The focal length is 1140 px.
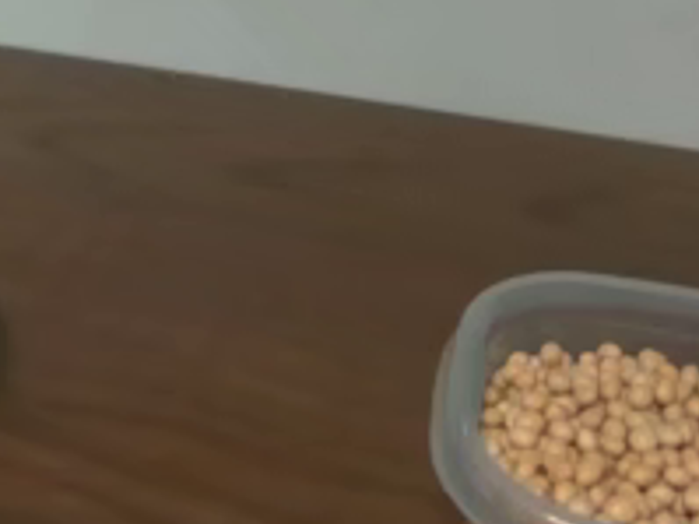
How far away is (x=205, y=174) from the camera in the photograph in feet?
1.734

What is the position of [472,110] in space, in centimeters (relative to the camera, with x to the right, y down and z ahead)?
(6.1, -7.9, 60.9)

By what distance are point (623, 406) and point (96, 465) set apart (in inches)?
6.25

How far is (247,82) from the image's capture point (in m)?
0.622

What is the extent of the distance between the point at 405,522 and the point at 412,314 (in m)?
0.113

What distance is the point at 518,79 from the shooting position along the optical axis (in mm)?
597

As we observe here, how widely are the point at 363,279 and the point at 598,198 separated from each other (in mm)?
136

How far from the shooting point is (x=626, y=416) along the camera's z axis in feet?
1.002

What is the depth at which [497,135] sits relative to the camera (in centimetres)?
59.3

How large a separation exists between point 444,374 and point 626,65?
331mm

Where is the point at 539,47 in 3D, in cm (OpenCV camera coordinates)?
(9.1, -10.6, 58.7)

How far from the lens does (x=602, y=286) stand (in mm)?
341

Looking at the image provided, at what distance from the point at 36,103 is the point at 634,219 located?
29.8 centimetres

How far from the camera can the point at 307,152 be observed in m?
0.559

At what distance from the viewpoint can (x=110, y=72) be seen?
0.619 m

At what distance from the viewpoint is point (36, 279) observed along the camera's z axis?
442mm

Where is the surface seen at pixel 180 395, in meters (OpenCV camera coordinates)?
(-0.059, 0.046, 0.390)

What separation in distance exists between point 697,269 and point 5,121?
32.8 cm
